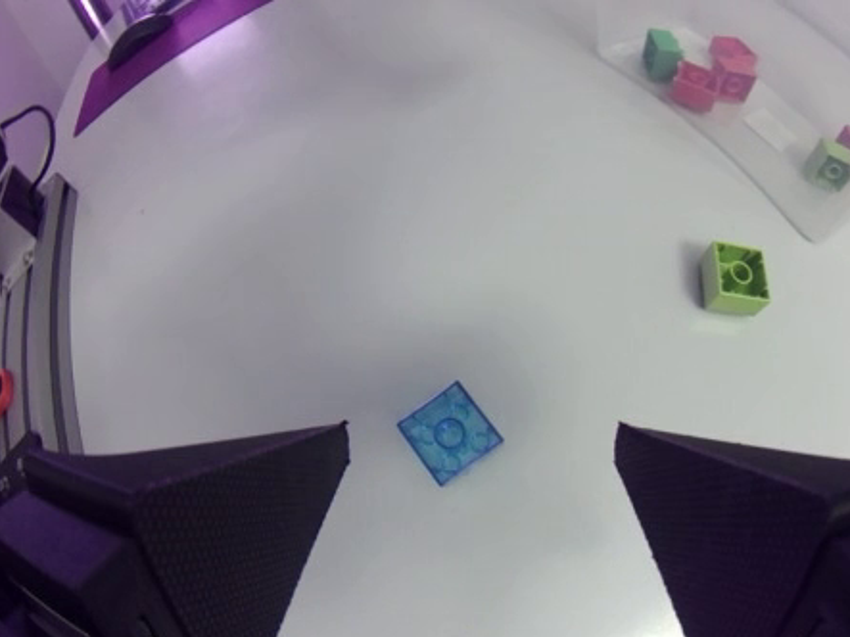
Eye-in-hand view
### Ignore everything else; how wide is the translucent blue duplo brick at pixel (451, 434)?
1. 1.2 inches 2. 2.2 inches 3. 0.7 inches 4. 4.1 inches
1

